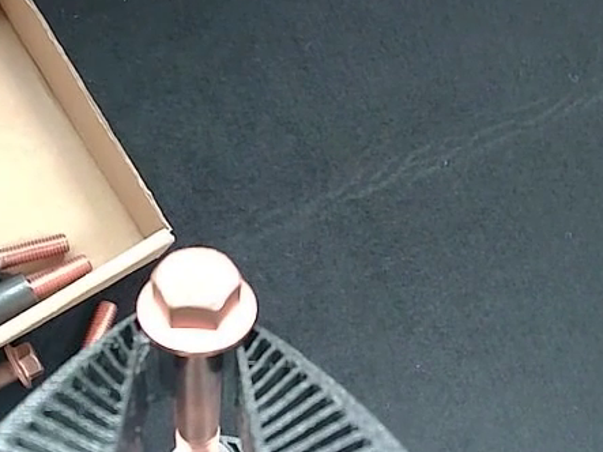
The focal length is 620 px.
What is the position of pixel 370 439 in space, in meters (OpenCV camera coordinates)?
(0.010, 0.031, 0.092)

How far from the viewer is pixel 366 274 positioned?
1.073 feet

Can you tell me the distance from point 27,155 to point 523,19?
32.5 cm

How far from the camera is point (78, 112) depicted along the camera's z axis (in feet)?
0.863

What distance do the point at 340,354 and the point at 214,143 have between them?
0.402 feet

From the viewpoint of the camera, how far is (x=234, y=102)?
1.043 feet

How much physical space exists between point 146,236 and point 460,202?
186 mm

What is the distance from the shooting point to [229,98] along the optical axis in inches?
12.50

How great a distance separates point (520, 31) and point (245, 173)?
224 millimetres

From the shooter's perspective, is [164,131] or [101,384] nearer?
[101,384]

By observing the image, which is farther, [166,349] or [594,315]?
[594,315]

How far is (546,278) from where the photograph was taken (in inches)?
14.83

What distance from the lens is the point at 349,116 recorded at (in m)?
0.347

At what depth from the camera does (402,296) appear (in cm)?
33.3

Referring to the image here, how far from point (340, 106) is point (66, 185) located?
15.6 cm

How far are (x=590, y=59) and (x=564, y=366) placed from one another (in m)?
0.211

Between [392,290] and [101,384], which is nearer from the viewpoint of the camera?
[101,384]

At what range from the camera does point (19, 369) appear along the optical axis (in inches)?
9.16

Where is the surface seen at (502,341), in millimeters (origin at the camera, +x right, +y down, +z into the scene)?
(111, 64, 353)

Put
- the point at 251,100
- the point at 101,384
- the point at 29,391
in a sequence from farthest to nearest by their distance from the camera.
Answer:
the point at 251,100 → the point at 29,391 → the point at 101,384

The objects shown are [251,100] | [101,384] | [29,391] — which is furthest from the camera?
[251,100]

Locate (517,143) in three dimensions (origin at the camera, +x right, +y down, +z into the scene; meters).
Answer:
(0.131, -0.050, 0.394)

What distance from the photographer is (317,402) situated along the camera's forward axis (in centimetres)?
9.9
